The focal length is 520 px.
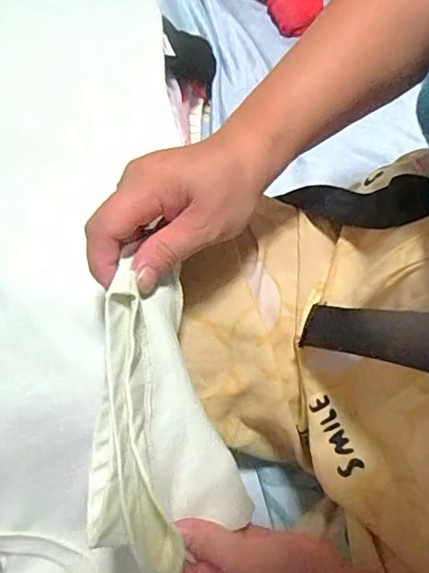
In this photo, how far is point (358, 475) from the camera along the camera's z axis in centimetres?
35.1

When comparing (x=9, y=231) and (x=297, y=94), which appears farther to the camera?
(x=9, y=231)

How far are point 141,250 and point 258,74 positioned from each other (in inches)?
16.93

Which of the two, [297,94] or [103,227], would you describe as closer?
[103,227]

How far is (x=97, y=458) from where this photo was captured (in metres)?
0.311

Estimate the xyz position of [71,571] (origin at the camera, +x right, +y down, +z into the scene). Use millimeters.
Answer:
(-120, 240, 422)

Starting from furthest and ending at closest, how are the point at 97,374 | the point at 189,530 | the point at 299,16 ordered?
the point at 299,16
the point at 97,374
the point at 189,530

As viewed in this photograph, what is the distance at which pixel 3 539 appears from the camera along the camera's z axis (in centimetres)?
41.2

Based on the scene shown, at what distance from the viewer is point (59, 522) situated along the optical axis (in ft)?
1.325

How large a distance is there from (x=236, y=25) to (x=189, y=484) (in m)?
0.584

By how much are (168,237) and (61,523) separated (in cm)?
25.9

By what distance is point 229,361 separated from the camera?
0.375m

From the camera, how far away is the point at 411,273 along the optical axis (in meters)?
0.292

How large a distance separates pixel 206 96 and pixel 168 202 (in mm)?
376

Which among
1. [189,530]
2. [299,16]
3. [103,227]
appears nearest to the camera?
[103,227]

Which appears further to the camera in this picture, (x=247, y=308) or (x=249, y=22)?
(x=249, y=22)

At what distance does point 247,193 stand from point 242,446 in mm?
209

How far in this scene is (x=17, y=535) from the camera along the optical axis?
41.1 centimetres

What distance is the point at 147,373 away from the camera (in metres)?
0.304

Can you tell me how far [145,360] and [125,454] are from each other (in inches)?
2.15

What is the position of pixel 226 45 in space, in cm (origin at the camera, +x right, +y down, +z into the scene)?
(1.4, -29.6, 66.2)

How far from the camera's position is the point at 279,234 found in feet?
1.298

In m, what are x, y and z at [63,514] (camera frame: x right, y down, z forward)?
(-0.120, 0.181, 0.400)
